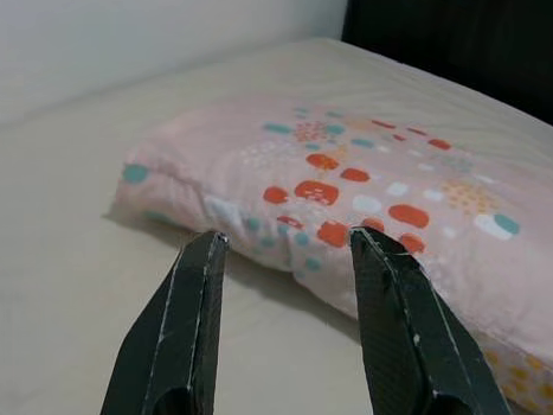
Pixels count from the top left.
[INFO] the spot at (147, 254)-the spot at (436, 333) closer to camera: spot at (436, 333)
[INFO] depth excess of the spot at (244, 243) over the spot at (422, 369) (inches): 16.8
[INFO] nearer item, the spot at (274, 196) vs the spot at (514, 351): spot at (514, 351)
